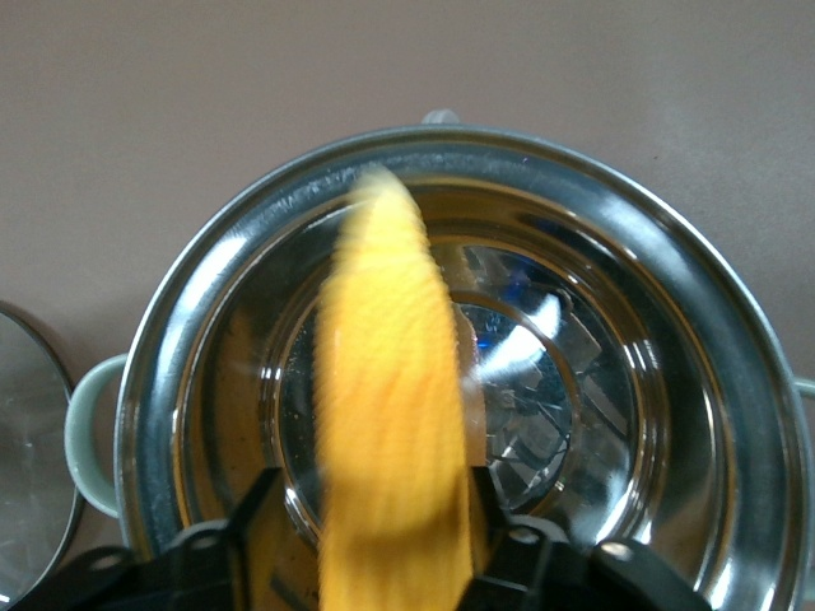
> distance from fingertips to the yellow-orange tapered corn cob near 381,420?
My estimate: 0.022 metres.
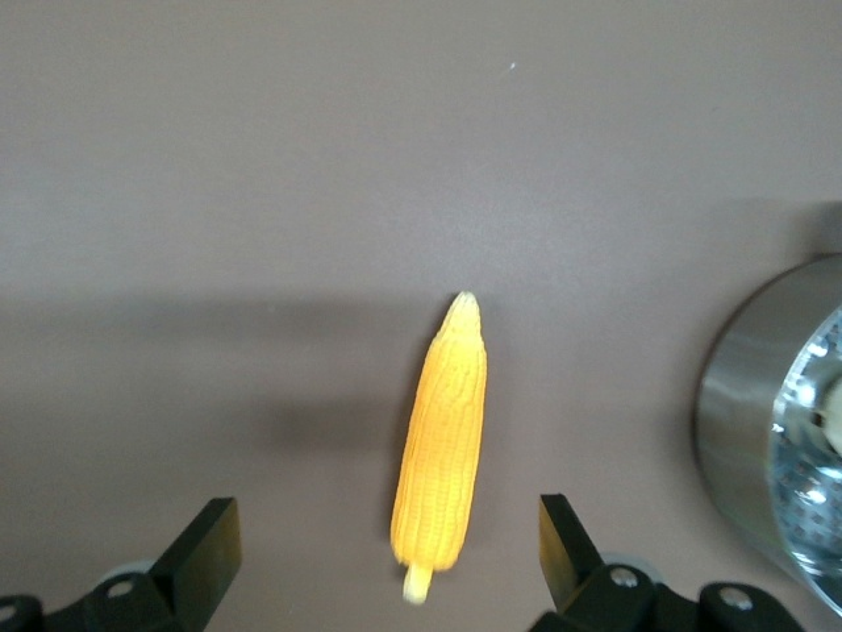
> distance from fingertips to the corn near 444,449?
My estimate: 0.136 metres.
